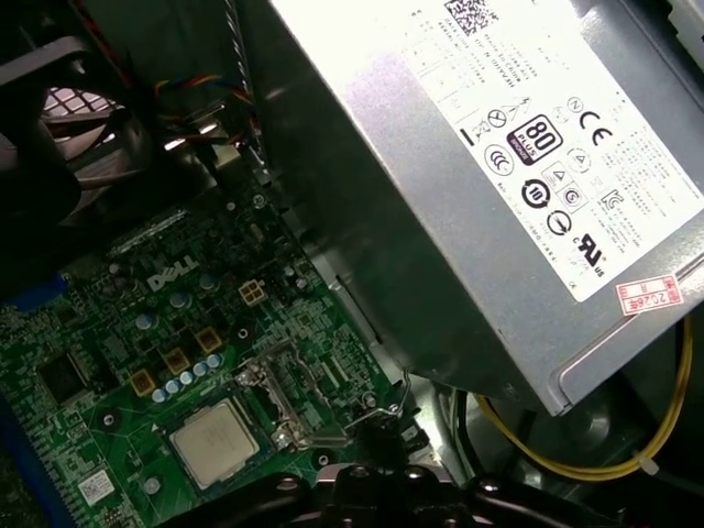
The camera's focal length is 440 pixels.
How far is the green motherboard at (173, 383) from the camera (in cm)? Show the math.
Real size ≈ 15.9 cm
Edge pixels: (41, 457), (331, 295)
Size in the image = sqrt((331 - 41)^2 + (457 - 295)^2) = 332 px
Distance = focal length * real size / size in the image = 440 * 15.9 / 332 = 21.1 cm
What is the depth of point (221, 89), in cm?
18.7
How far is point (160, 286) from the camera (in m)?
0.223
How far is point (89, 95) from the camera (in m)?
0.152
